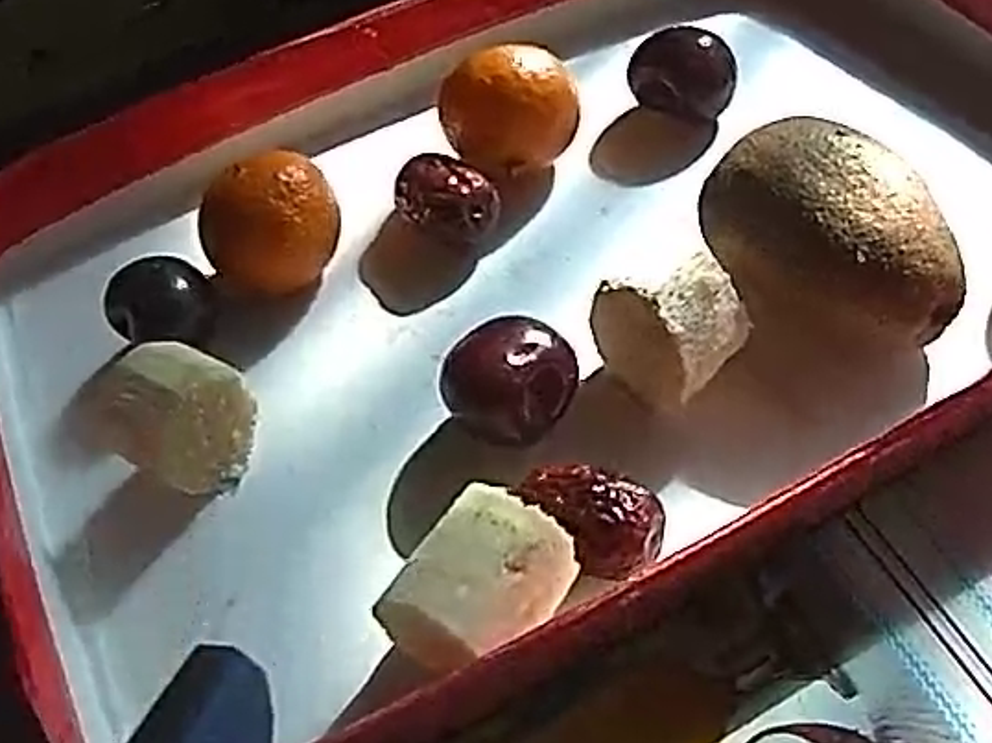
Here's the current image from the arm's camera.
From the image, the width of the brown kiwi is estimated at 2.2 inches.
